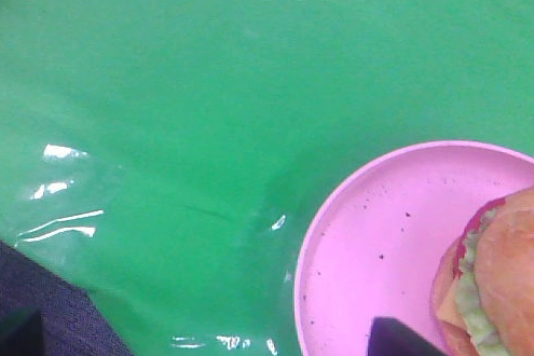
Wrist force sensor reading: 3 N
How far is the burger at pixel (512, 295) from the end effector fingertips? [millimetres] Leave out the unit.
206
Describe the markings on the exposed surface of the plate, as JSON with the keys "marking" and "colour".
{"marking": "small scattered specks", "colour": "dark"}
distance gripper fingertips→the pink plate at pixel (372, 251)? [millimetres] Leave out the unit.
255
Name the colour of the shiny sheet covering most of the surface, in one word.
Green
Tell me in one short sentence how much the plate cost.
I can't tell the plate's price from a photo.
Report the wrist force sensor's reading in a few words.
3 N
